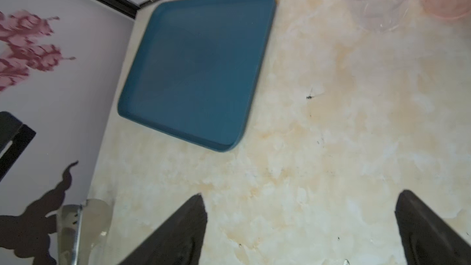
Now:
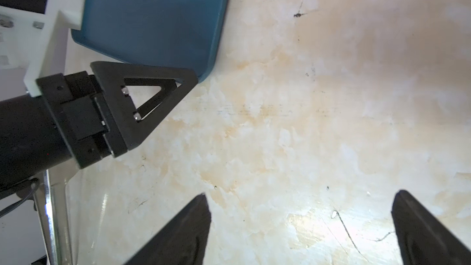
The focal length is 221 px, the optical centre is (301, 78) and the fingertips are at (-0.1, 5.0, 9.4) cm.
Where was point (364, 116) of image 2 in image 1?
[363, 175]
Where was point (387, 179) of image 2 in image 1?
[385, 227]
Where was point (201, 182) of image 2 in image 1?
[227, 241]
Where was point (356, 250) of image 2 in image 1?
out of view
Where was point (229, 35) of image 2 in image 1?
[256, 111]
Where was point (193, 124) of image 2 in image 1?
[222, 186]
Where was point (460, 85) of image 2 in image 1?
[428, 150]
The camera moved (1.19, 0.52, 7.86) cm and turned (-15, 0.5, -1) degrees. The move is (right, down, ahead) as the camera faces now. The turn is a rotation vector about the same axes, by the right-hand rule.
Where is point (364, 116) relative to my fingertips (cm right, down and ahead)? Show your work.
Same point in image 1: (363, 175)
Lens distortion: small
With the camera's turn undone = (363, 175) rotated by (15, -0.5, 1) degrees = (355, 113)
Disparity in x = 355 - 364 = -9 px, too small to triangulate
Depth by eye: about 18.7 cm
Right of the camera: about 5.3 cm
Down from the camera: about 3.0 cm
Offset = (right, down, depth) - fingertips = (5.3, 3.0, 18.7) - (-0.1, 5.0, 9.4) = (5.4, -2.0, 9.3) cm
Between the fingers? no
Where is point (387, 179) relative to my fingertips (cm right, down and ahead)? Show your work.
Same point in image 1: (385, 227)
Lens distortion: small, but non-square pixels can throw off triangulation
Depth by eye: about 17.7 cm
Right of the camera: about 6.9 cm
Down from the camera: about 7.6 cm
Offset = (right, down, depth) - fingertips = (6.9, 7.6, 17.7) - (-0.1, 5.0, 9.4) = (7.0, 2.6, 8.3) cm
Between the fingers? no
